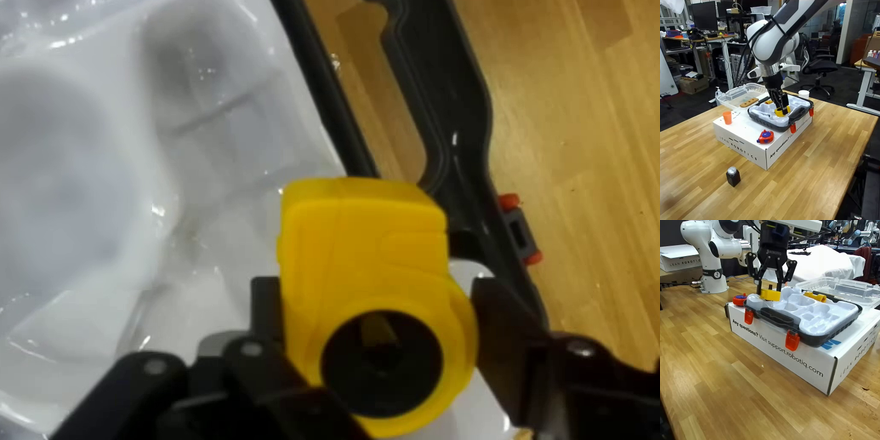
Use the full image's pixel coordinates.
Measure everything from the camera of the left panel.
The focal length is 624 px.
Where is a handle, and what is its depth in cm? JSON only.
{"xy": [453, 92], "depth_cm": 19.0}
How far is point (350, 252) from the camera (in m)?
0.157
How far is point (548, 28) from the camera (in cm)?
35.8
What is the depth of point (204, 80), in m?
0.199
